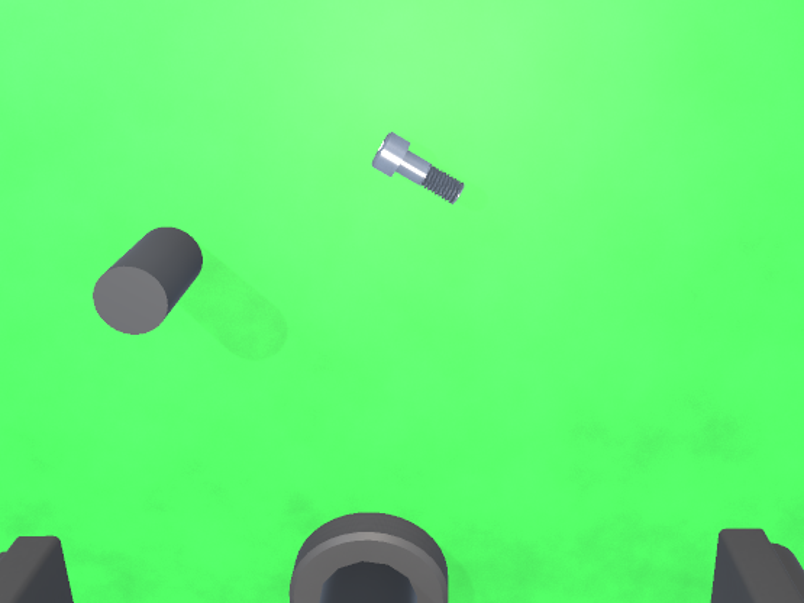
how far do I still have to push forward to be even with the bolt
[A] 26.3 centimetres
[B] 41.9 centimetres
A
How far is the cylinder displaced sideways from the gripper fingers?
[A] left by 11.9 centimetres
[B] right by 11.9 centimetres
A
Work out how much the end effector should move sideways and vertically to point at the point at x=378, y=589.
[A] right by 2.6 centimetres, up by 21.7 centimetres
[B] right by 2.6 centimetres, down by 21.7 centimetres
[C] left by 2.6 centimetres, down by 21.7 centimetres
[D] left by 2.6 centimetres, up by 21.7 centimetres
C
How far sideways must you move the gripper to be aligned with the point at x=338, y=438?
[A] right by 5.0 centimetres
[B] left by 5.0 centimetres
B
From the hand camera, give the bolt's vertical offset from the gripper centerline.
Up by 0.4 centimetres
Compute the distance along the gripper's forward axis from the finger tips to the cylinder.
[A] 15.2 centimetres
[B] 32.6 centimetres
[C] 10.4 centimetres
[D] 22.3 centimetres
D
